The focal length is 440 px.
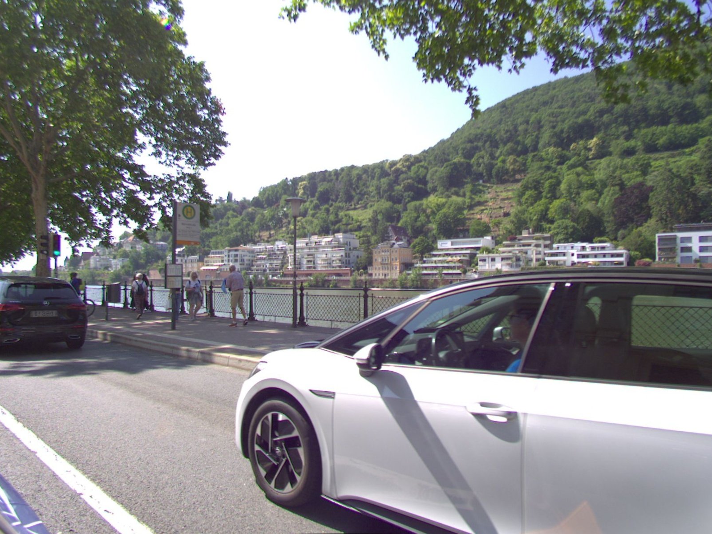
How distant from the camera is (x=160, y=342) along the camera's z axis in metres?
10.2

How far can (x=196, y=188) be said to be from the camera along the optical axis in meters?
23.4

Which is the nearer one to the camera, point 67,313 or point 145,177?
point 67,313

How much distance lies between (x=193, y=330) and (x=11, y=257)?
4102 centimetres

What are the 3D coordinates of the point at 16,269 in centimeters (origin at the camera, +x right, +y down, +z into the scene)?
(-3393, 21, 4396)

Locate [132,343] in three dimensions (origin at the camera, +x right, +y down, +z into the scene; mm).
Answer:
(-5161, 1722, 10220)

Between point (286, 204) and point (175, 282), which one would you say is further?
point (286, 204)

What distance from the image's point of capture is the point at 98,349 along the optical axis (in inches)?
416

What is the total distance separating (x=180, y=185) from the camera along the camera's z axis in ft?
75.6

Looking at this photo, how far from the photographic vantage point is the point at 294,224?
12777 mm

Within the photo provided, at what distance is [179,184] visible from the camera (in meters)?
23.0

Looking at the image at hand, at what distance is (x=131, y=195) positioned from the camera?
22062mm

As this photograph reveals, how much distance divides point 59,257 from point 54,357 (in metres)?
10.0

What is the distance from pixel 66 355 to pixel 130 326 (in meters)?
5.61

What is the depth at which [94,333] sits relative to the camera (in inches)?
353

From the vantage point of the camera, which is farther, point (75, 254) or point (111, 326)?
point (75, 254)

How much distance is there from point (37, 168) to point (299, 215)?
51.1 feet

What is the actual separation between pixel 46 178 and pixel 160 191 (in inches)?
216

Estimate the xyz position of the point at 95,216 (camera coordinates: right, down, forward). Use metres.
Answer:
(-14.62, -2.78, 24.78)

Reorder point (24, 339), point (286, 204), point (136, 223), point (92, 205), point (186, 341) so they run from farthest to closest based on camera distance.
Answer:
point (92, 205)
point (136, 223)
point (286, 204)
point (186, 341)
point (24, 339)

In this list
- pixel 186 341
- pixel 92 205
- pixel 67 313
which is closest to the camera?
pixel 67 313

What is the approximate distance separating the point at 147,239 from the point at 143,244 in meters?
0.27

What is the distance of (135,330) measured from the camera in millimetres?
13386
